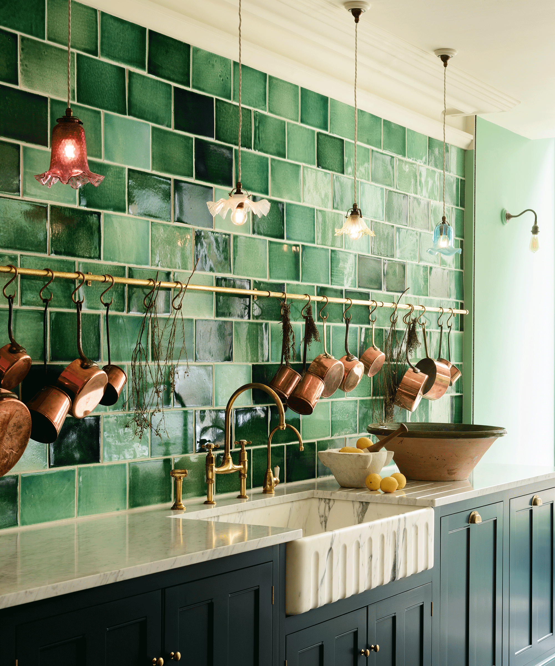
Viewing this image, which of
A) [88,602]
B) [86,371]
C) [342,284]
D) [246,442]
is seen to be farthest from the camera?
[342,284]

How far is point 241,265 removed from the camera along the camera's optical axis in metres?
2.76

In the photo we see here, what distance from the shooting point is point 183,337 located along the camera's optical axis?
253 centimetres

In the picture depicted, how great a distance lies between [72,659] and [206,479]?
968 millimetres

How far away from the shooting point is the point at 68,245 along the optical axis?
2.19m

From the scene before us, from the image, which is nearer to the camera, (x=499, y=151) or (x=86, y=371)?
(x=86, y=371)

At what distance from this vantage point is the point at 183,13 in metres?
2.55

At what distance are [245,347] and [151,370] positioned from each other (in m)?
0.45

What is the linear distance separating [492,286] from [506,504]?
1585mm

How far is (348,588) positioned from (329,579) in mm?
108

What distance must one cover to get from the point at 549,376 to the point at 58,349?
3609 millimetres

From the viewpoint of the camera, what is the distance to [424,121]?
375 centimetres

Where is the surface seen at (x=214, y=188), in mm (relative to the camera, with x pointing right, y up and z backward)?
(-220, 506, -2664)

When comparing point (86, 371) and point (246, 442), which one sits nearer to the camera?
point (86, 371)

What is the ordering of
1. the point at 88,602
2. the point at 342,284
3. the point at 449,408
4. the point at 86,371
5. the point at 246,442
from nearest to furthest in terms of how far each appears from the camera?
the point at 88,602 → the point at 86,371 → the point at 246,442 → the point at 342,284 → the point at 449,408

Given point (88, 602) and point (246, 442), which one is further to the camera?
point (246, 442)

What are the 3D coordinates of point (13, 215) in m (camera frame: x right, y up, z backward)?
(-0.71, 0.32, -2.06)

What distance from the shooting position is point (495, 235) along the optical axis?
4.29 metres

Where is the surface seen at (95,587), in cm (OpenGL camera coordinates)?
(-38, -52, -157)

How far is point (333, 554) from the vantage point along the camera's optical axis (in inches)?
83.5

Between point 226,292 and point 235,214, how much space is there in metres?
0.40

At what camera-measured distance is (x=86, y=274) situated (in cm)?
213

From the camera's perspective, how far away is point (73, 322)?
220cm
